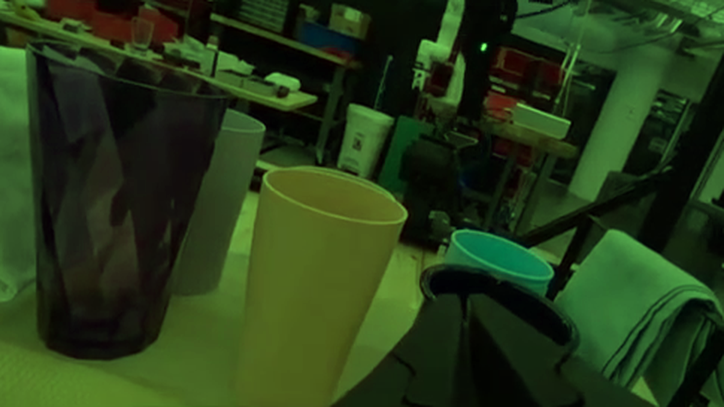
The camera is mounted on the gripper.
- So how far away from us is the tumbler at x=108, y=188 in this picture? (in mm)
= 243
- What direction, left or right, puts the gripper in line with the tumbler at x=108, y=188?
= left
